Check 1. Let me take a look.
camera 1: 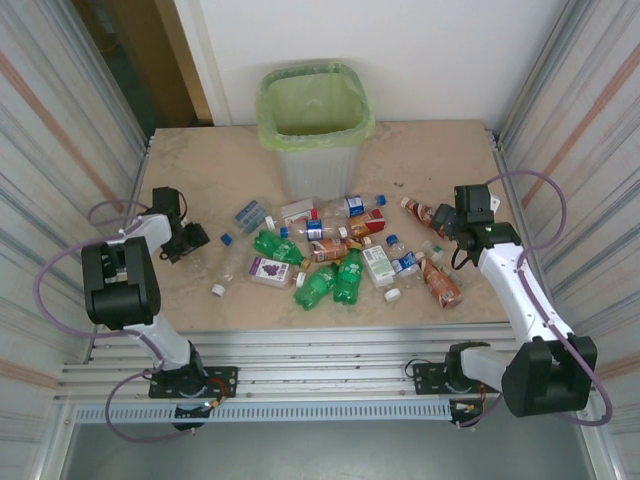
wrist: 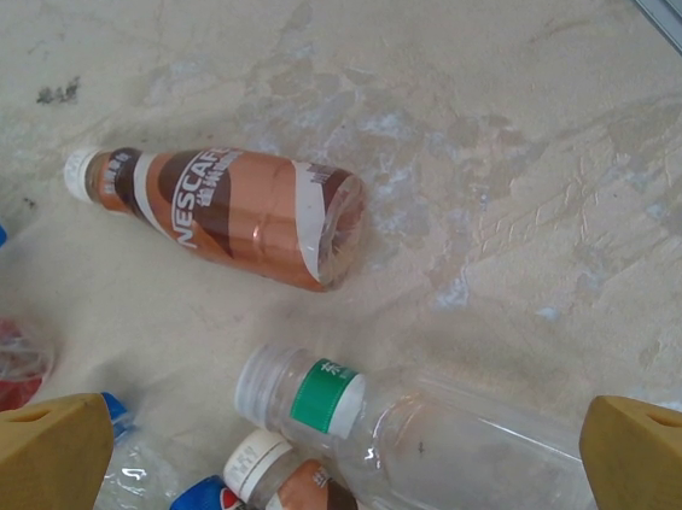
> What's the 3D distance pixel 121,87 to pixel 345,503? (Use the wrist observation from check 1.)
0.272 m.
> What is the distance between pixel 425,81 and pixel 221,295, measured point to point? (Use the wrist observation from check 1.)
0.167 m.
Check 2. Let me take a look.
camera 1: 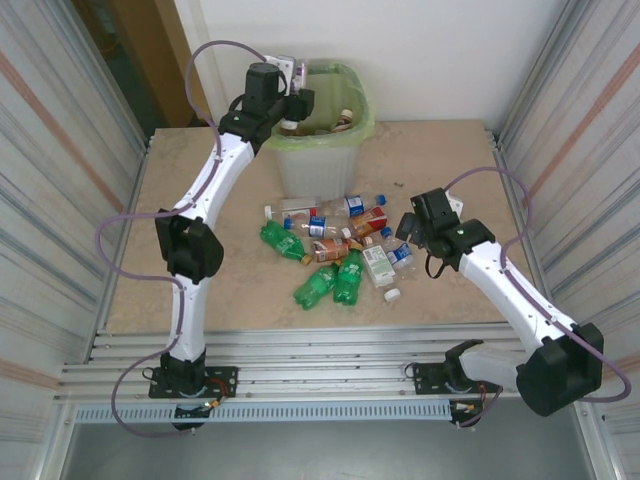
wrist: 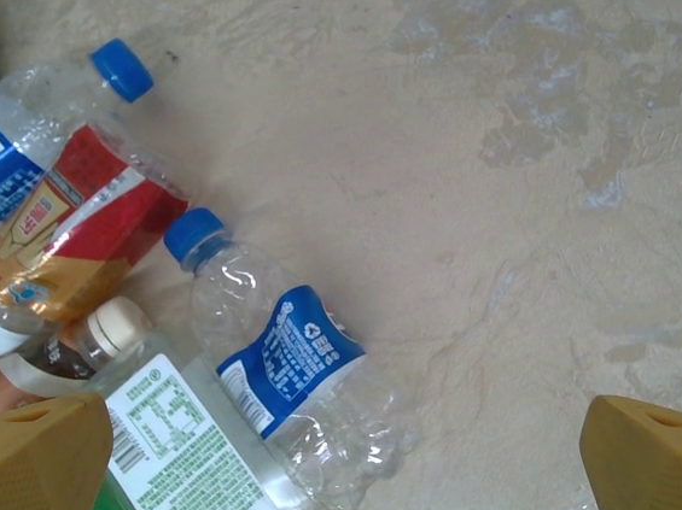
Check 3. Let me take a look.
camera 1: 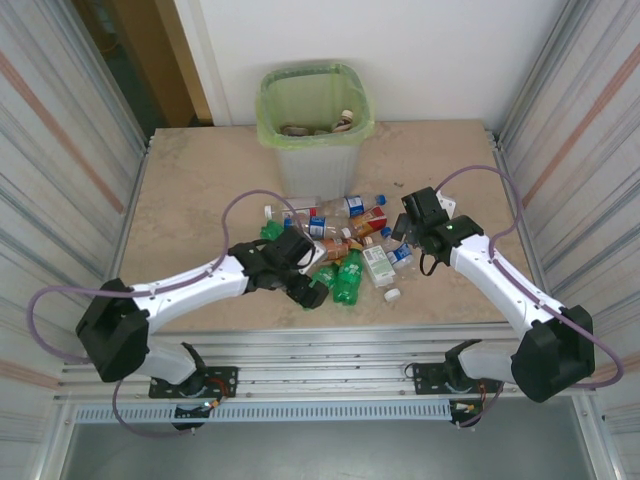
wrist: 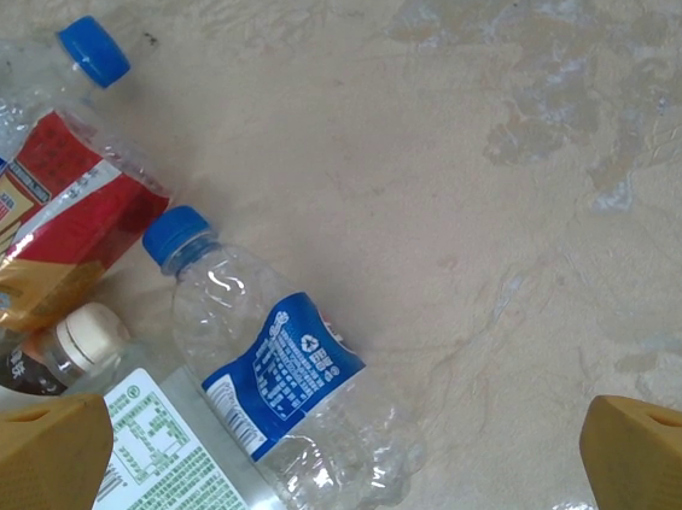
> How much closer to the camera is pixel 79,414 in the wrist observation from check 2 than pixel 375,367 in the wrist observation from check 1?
0.158 m.
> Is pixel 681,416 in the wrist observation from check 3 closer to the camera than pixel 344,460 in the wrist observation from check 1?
Yes.
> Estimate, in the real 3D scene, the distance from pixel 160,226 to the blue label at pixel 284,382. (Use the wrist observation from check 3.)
0.093 m.
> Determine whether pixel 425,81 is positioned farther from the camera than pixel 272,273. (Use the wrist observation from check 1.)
Yes.
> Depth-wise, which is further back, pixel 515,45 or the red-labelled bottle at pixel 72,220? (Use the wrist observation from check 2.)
Pixel 515,45.
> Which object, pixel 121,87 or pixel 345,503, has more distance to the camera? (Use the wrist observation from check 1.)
Pixel 121,87.
